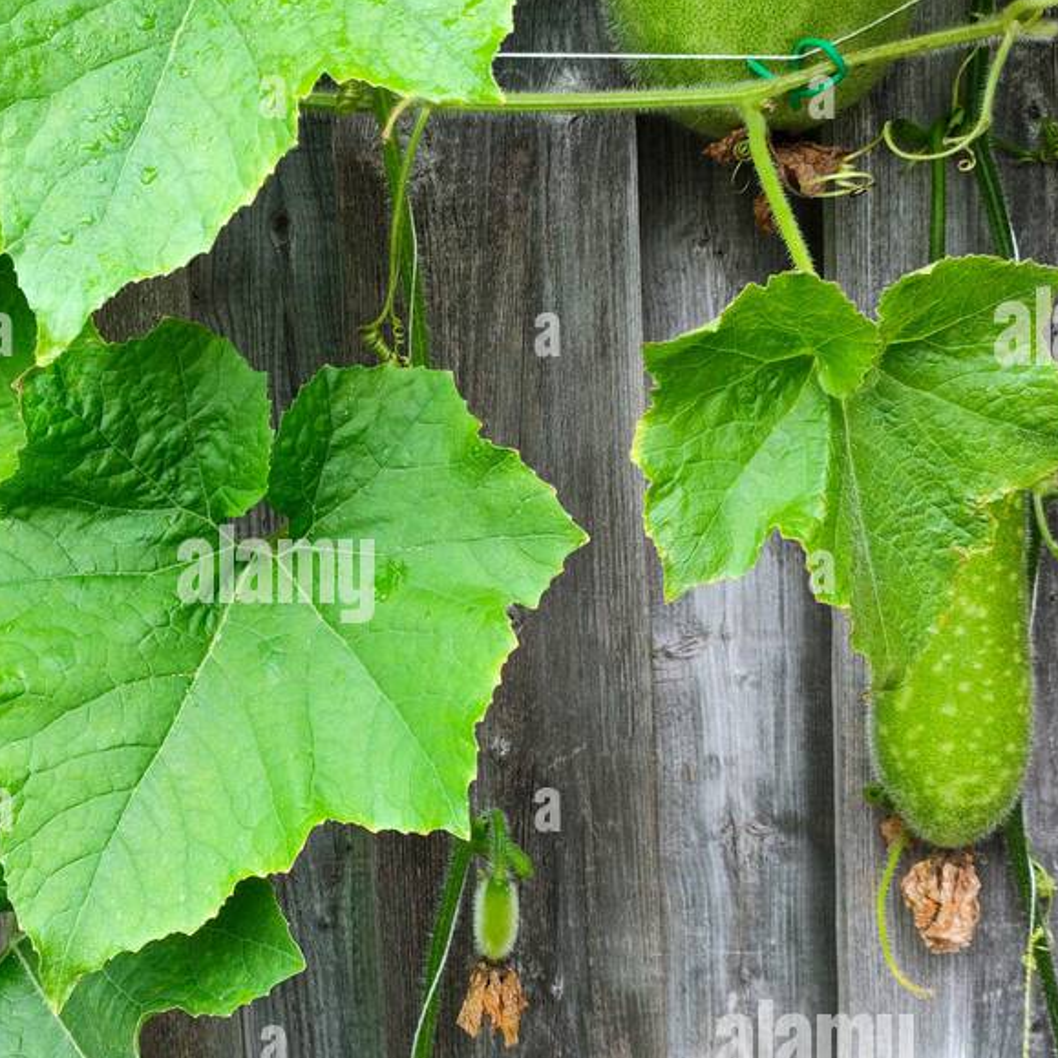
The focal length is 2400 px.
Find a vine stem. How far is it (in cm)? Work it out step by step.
Location: (713, 94)
Opposite edges: (300, 101), (1057, 30)
Size in pixels = √((1057 − 300)² + (101 − 30)²) = 760 px
True size ≈ 28.8 cm
Depth = focal length × true size / size in pixels = 2400 × 28.8 / 760 = 90.9 cm
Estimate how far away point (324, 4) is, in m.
0.796
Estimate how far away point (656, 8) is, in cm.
92.7
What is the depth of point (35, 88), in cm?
78.2
